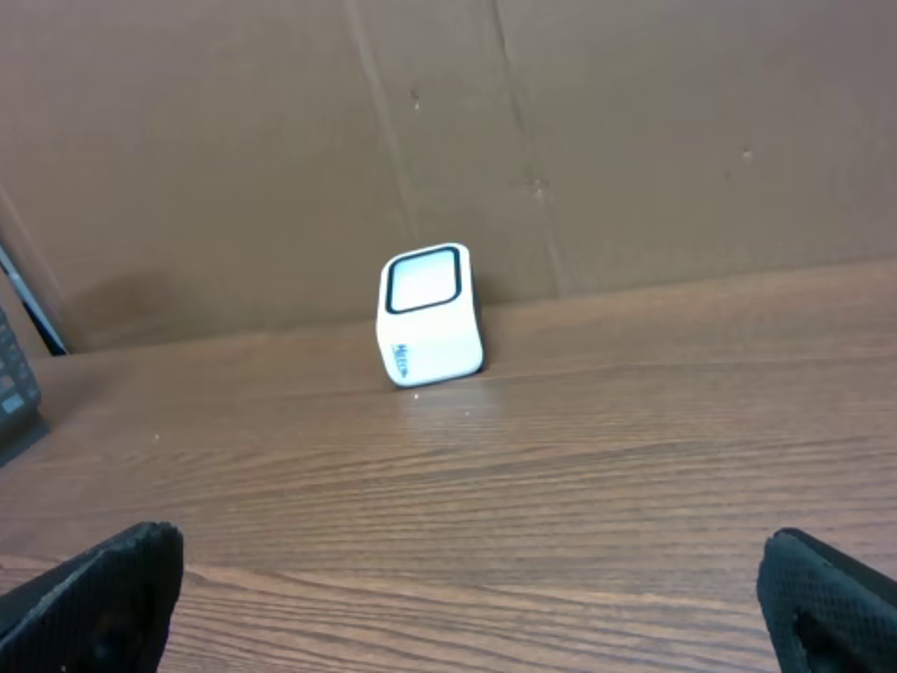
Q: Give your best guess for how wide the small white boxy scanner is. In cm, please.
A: around 8.7 centimeters
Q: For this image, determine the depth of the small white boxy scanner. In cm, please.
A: around 53.2 centimeters
